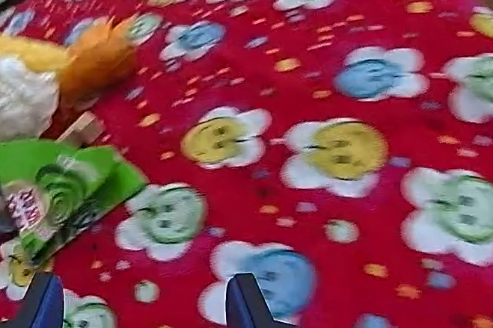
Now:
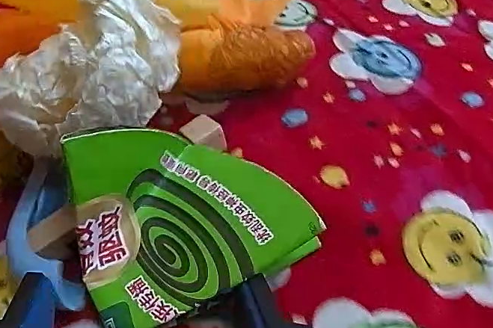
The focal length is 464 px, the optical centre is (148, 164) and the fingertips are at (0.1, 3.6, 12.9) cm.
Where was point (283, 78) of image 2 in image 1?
[124, 74]
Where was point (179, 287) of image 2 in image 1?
[58, 219]
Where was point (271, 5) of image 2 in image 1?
[124, 27]
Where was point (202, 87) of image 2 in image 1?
[79, 93]
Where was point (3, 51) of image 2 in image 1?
out of view
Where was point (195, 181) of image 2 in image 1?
[69, 165]
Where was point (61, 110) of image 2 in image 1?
out of view
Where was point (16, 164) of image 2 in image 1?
out of view
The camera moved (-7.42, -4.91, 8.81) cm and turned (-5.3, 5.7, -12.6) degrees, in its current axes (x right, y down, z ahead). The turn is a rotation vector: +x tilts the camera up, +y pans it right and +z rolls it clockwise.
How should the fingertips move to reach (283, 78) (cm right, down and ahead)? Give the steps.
Same point in image 1: (124, 74)
Lens distortion: small
Without the rotation = (124, 74) rotated by (5.3, -5.7, 12.6) degrees = (102, 20)
Parallax in x = 102 - 283 = -181 px
Pixels from centre = 102 - 148 = -46 px
Depth = (focal length × move right - pixels from centre × move ahead) / parallax = (464 × (-7.42) - (-46) × 8.81) / (-181) = (-3442.88 - (-405.26)) / (-181) = -3037.62 / (-181) = 16.8 cm
Right of the camera ≈ 5.1 cm
Down from the camera ≈ -3.2 cm
From the fingertips = (right, down, depth) - fingertips = (5.1, -3.2, 16.8) - (0.1, 3.6, 12.9) = (5.0, -6.8, 3.9) cm
Between the fingers? no
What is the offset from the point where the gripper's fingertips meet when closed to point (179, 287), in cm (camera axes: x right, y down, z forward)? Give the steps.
Same point in image 1: (58, 219)
Lens distortion: small
Without the rotation = (58, 219) rotated by (5.3, -5.7, 12.6) degrees = (4, 151)
Parallax in x = 4 - 179 = -175 px
Pixels from centre = 4 - 148 = -144 px
Depth = (focal length × move right - pixels from centre × move ahead) / parallax = (464 × (-7.42) - (-144) × 8.81) / (-175) = (-3442.88 - (-1268.64)) / (-175) = -2174.24 / (-175) = 12.4 cm
Right of the camera = (x - centre x) × depth / focal length = (179 - 148) × 12.4 / 464 = 0.8 cm
Down from the camera = (y - centre y) × depth / focal length = (287 - 164) × 12.4 / 464 = 3.3 cm
From the fingertips = (right, down, depth) - fingertips = (0.8, 3.3, 12.4) - (0.1, 3.6, 12.9) = (0.7, -0.3, -0.5) cm
Between the fingers? yes
